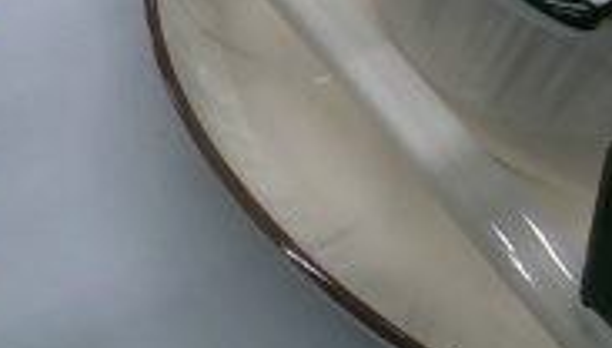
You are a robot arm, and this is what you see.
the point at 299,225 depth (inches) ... 5
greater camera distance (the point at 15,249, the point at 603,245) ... point at 15,249
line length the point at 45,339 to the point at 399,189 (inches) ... 3
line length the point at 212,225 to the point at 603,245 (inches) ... 3
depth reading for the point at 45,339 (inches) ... 5
